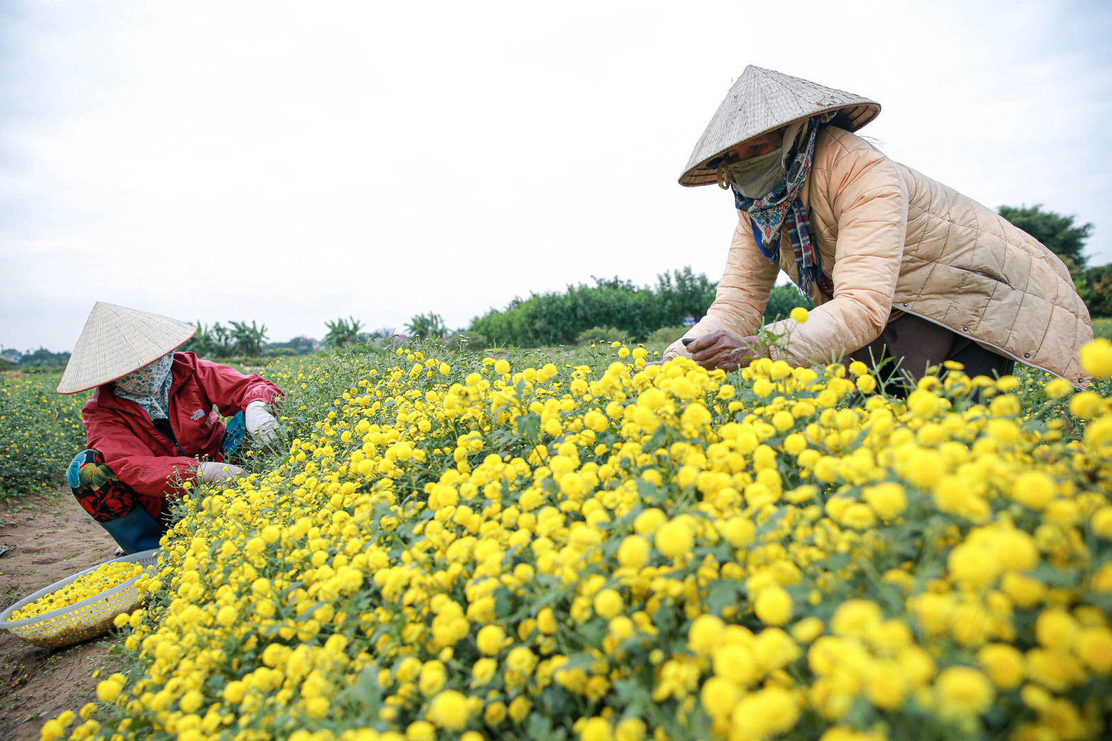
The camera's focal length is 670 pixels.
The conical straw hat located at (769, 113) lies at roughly 138 cm from the camera.
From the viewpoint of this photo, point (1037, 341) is 141 cm away.
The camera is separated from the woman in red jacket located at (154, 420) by 205 cm.
